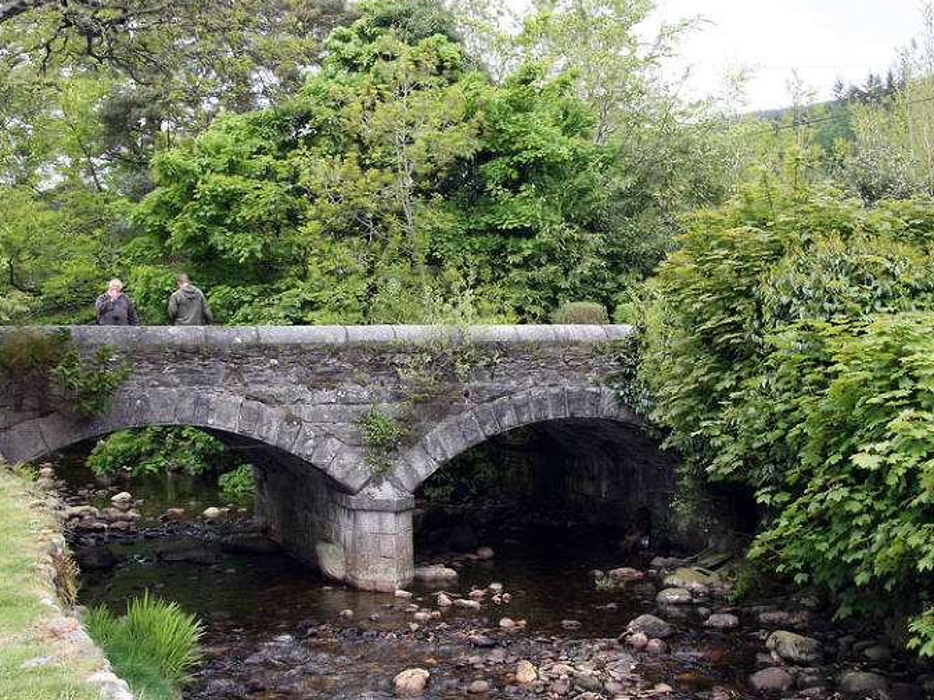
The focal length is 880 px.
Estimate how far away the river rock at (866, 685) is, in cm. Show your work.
Edge pixels: (837, 679), (889, 689)
Physical size ≈ 40.7 cm
Apparent size = √((889 − 837)² + (689 − 679)²) = 53 px
Depth = focal length × physical size / apparent size = 880 × 40.7 / 53 = 675.8 cm
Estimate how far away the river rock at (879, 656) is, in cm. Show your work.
Edge pixels: (861, 654), (892, 654)
Physical size ≈ 25.4 cm
Apparent size = 892 − 861 = 31 px
Depth = focal length × physical size / apparent size = 880 × 25.4 / 31 = 721.0 cm
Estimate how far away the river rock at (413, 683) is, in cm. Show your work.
Edge pixels: (392, 680), (429, 680)
Physical size ≈ 29.8 cm
Apparent size = 429 − 392 = 37 px
Depth = focal length × physical size / apparent size = 880 × 29.8 / 37 = 708.8 cm
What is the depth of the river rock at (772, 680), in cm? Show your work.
Edge pixels: (748, 679), (794, 679)
Physical size ≈ 36.9 cm
Apparent size = 794 − 748 = 46 px
Depth = focal length × physical size / apparent size = 880 × 36.9 / 46 = 705.9 cm
